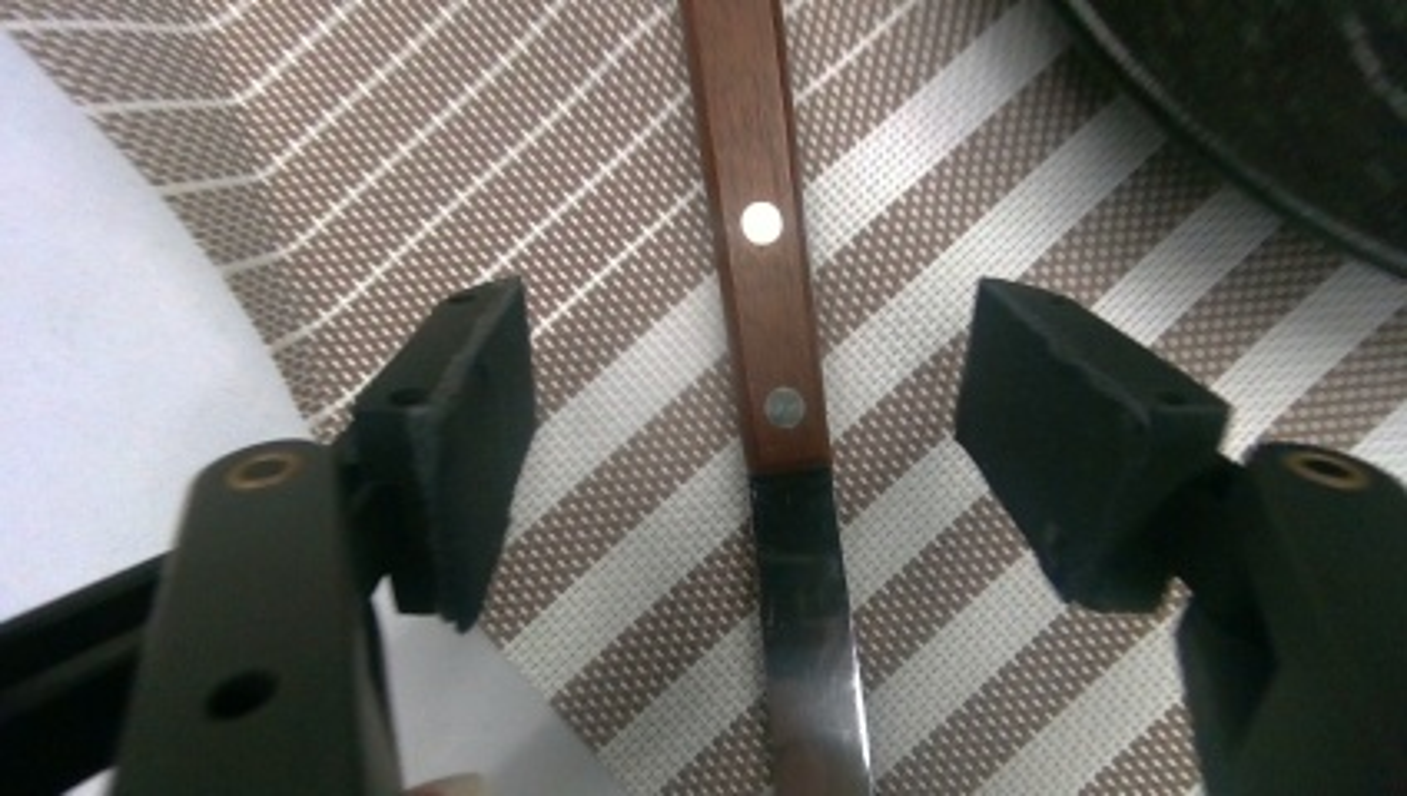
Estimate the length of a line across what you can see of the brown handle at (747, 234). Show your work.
Real size ~ 1.2 cm
Edges: (718, 238), (800, 229)
Apparent size = sqrt((800 - 718)**2 + (238 - 229)**2) = 82 px
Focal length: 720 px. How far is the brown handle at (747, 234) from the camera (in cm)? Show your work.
Depth = focal length * real size / apparent size = 720 * 1.2 / 82 = 10.5 cm
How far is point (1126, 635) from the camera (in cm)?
11.4
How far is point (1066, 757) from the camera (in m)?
0.114
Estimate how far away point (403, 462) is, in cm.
7.0
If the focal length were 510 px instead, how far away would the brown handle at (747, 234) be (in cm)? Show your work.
Depth = focal length * real size / apparent size = 510 * 1.2 / 82 = 7.5 cm
